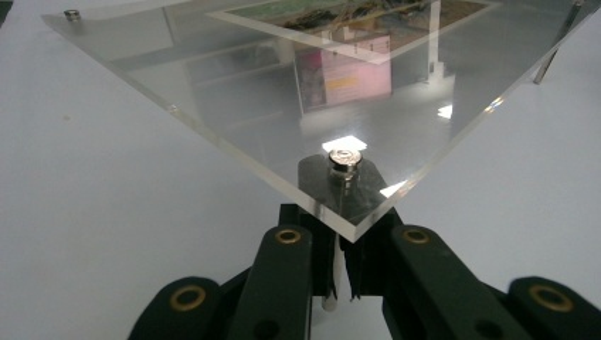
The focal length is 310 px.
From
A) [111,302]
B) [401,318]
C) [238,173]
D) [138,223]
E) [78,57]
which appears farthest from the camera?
[78,57]

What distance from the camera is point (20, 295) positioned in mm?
106

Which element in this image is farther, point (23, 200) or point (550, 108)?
point (550, 108)

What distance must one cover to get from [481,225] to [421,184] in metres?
0.037

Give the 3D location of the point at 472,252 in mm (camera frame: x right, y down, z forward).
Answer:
(86, 41, 152)

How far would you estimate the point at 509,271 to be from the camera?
0.149 metres

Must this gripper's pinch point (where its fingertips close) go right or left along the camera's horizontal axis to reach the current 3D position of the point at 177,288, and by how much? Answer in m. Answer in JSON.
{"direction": "left", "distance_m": 0.033}

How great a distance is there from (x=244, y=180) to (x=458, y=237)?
113mm

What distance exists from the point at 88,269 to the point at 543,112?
0.325 meters

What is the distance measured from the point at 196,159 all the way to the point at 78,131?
61 mm

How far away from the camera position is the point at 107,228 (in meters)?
0.126

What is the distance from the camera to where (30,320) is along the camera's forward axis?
0.335 feet

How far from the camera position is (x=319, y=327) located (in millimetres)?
110

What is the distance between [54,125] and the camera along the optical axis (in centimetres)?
15.5

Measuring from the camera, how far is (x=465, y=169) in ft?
0.626

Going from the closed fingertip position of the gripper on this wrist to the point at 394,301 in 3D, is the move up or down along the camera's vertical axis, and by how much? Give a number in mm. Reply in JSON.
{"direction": "down", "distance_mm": 22}

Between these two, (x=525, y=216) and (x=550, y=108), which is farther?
(x=550, y=108)

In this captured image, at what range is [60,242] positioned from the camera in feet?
0.391

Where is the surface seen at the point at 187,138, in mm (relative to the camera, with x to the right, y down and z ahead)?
(-61, -17, 165)

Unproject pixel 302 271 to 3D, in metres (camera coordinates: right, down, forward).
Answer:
(0.000, 0.020, 0.061)

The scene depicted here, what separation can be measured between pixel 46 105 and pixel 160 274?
0.388ft

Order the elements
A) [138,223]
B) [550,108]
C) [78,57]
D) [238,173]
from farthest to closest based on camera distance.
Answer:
[550,108] → [78,57] → [238,173] → [138,223]

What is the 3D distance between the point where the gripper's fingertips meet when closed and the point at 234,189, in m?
0.056

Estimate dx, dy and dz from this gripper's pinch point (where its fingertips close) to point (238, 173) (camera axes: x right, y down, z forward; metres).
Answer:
(-0.041, -0.006, 0.043)

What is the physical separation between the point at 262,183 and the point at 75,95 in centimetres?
11.8

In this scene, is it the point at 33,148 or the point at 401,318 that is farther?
the point at 33,148

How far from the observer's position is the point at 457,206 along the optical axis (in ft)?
0.559
